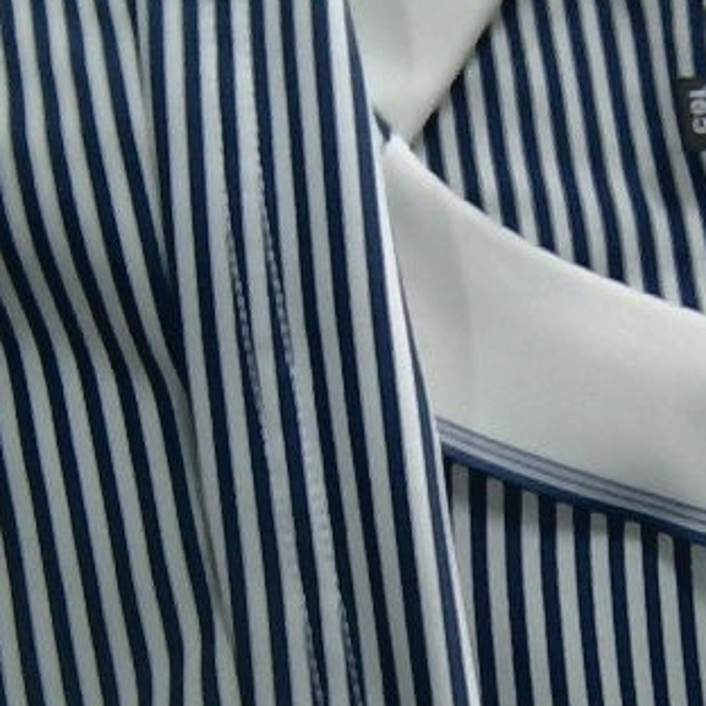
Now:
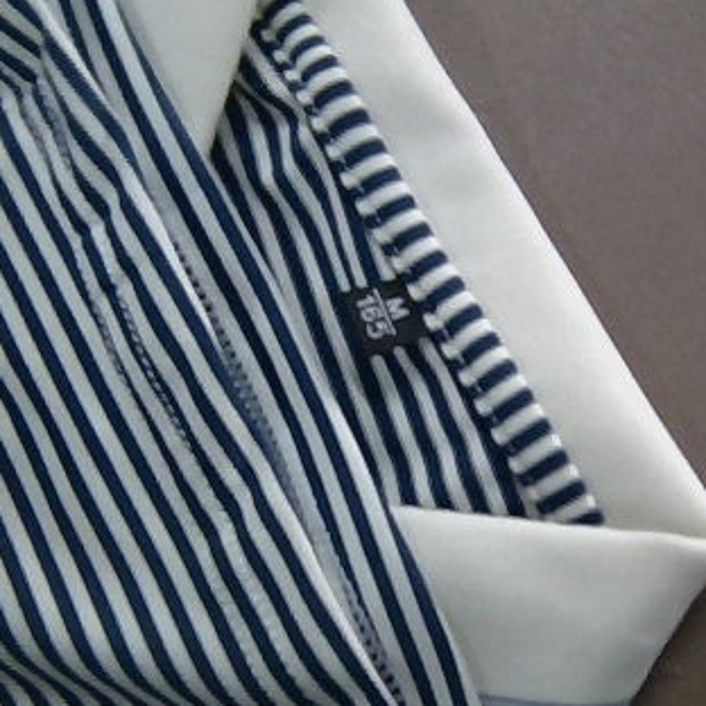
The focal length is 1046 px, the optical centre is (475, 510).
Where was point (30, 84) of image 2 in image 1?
out of view
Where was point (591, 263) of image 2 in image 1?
out of view
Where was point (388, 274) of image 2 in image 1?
out of view
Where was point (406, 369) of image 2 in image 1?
out of view
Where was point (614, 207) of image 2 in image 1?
out of view
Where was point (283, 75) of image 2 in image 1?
out of view
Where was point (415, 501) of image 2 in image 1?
[696, 307]
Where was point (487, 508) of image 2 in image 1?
out of view
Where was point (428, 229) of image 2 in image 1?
out of view
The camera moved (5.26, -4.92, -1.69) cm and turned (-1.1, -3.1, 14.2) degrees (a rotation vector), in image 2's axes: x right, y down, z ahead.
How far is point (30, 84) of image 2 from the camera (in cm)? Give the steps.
Same point in image 1: out of view, so can't triangulate
Depth ≈ 22.3 cm
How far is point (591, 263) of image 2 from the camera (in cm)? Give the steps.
Same point in image 1: out of view, so can't triangulate
Depth ≈ 21.6 cm
